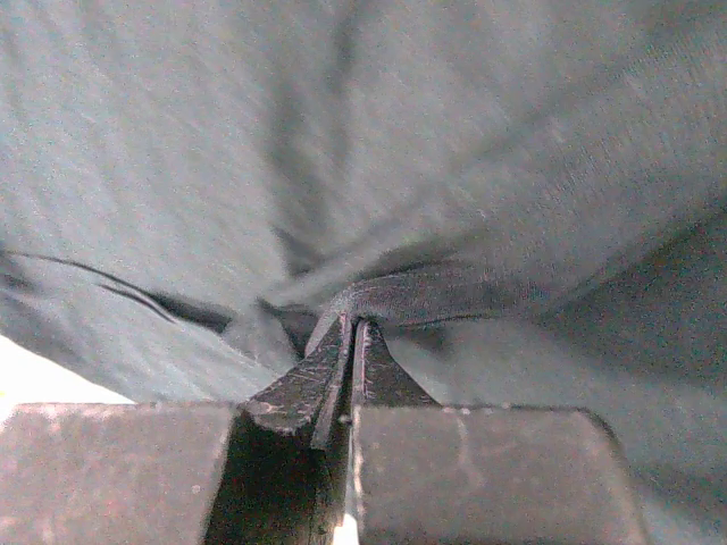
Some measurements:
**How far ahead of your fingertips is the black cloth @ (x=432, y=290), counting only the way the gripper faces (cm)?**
1.6 centimetres

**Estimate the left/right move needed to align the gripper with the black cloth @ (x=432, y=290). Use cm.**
2.7 centimetres right

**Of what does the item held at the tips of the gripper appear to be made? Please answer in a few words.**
Thin woven or knitted fabric.

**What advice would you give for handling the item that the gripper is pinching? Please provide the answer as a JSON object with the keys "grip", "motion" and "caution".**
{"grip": "Keep the fingertips closed firmly on the pinched fold", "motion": "Lift or pull slowly and smoothly", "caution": "Avoid sharp tugs that could make the material slip or tear"}

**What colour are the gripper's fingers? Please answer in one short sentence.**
The gripper's fingers are black or dark grey.

